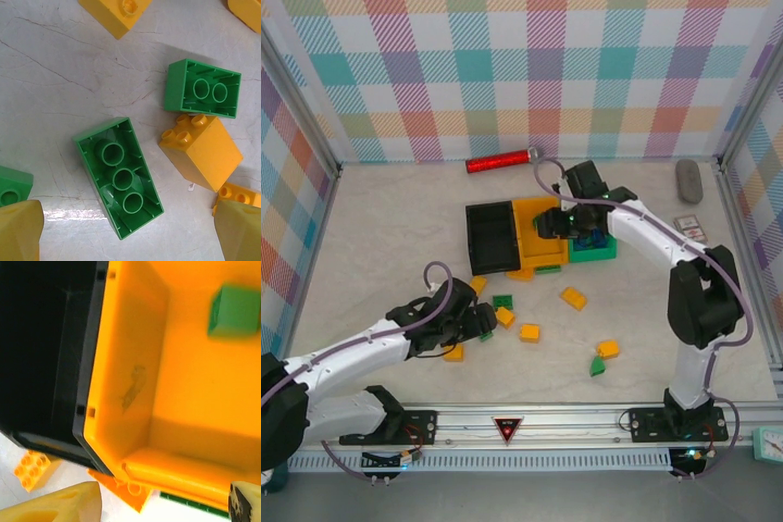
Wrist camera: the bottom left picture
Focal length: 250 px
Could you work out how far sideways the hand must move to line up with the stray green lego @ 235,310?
2.0 inches right.

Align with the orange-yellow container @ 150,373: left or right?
Left.

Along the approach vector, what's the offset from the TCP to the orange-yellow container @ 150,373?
5.3 inches.

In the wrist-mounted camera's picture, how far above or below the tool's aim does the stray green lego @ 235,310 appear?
2.0 inches up.

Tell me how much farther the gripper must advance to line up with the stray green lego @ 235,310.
4.7 inches.

